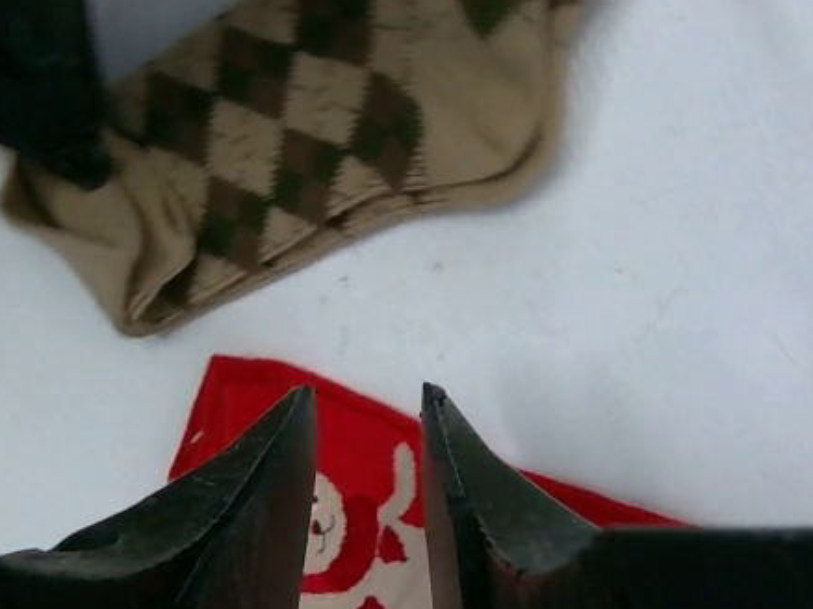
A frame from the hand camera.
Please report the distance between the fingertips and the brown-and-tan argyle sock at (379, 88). Approximately 117 mm
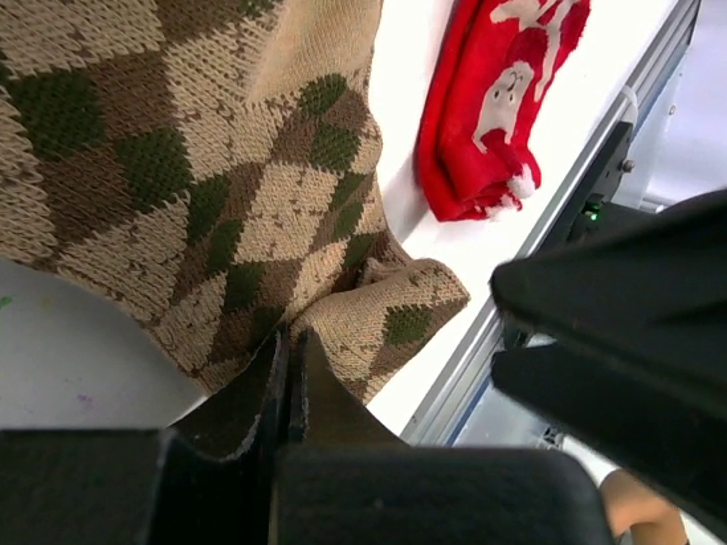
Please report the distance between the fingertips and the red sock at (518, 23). Approximately 131 mm
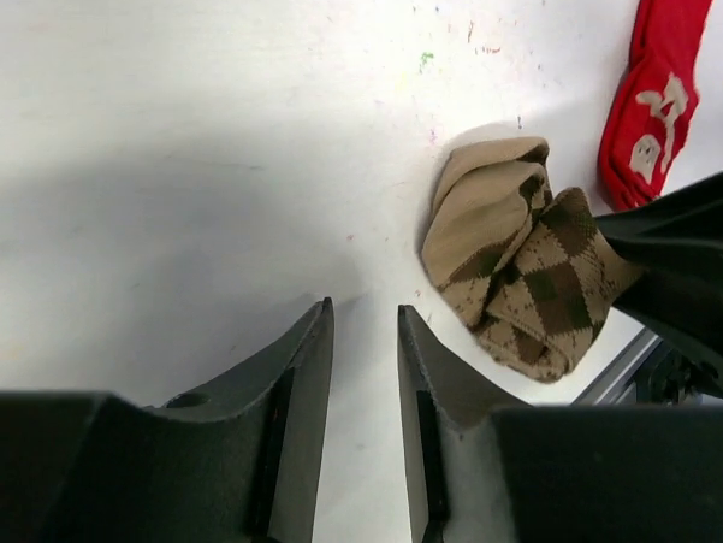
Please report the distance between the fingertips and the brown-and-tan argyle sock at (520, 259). Approximately 90 mm
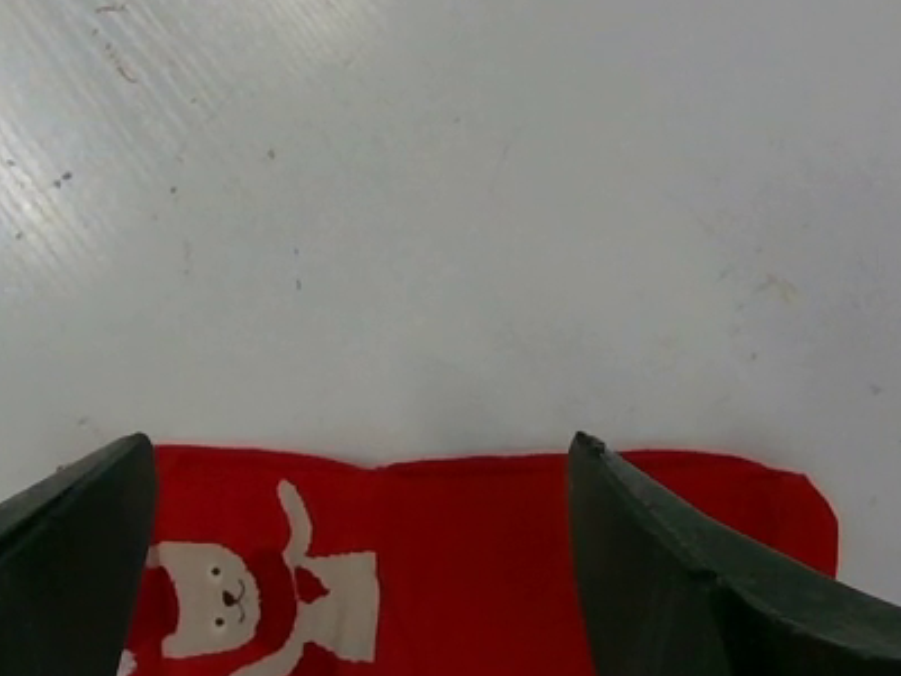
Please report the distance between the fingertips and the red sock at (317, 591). Approximately 131 mm
